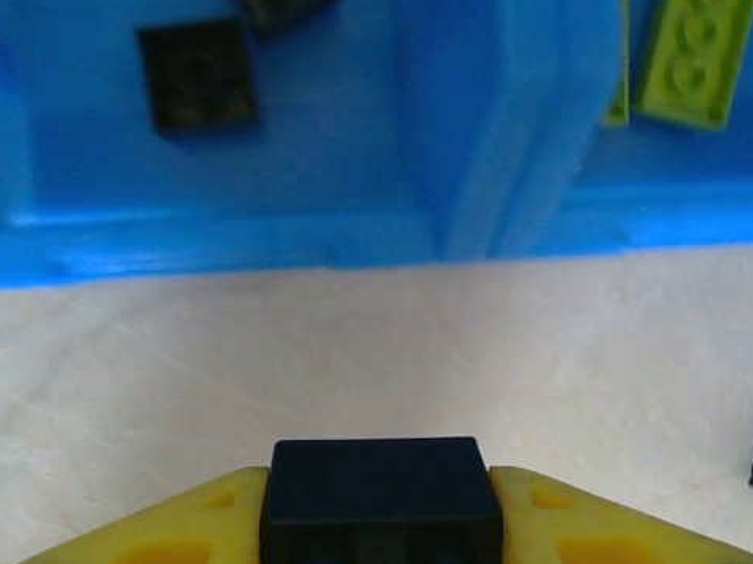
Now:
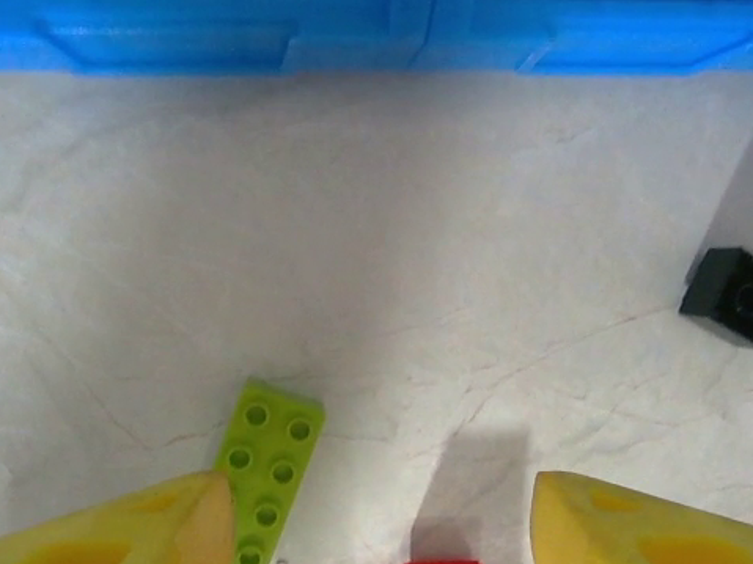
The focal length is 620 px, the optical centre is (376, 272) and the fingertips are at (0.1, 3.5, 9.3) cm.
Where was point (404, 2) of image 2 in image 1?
[467, 228]
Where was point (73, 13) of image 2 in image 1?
[93, 250]
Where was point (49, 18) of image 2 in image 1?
[68, 256]
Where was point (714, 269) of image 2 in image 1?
out of view
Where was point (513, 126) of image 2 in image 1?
[570, 287]
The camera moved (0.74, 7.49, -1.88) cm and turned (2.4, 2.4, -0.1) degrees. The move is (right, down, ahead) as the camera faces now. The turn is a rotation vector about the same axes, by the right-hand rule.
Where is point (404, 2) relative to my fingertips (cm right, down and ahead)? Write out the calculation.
Match in image 1: (467, 228)
Lens distortion: small
With the camera's turn undone = (467, 228) rotated by (-2.4, -2.4, 0.1) degrees = (441, 254)
Shift in y = 254 - 2 = 252 px
Pixels from centre = 254 - 272 = -18 px
Depth = (focal length * move down - pixels from centre * move ahead) / shift = (620 * 7.49 - (-18) * (-1.88)) / 252 = (4643.8 - 33.84) / 252 = 4609.96 / 252 = 18.3 cm
Right of the camera = (x - centre x) * depth / focal length = (404 - 376) * 18.3 / 620 = 0.8 cm
Down from the camera = (y - centre y) * depth / focal length = (2 - 272) * 18.3 / 620 = -8.0 cm
Offset = (right, down, depth) - fingertips = (0.8, -8.0, 18.3) - (0.1, 3.5, 9.3) = (0.7, -11.5, 9.0) cm
Is that point where the fingertips would close? no
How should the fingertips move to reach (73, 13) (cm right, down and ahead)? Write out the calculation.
Match in image 1: (93, 250)
Lens distortion: small
With the camera's turn undone = (93, 250) rotated by (-2.4, -2.4, 0.1) degrees = (61, 275)
Shift in y = 275 - 13 = 262 px
Pixels from centre = 275 - 272 = 3 px
Depth = (focal length * move down - pixels from centre * move ahead) / shift = (620 * 7.49 - 3 * (-1.88)) / 262 = (4643.8 - (-5.64)) / 262 = 4649.44 / 262 = 17.7 cm
Right of the camera ~ -8.8 cm
Down from the camera ~ -7.5 cm
Offset = (right, down, depth) - fingertips = (-8.8, -7.5, 17.7) - (0.1, 3.5, 9.3) = (-8.9, -11.0, 8.4) cm
Is that point where the fingertips would close? no
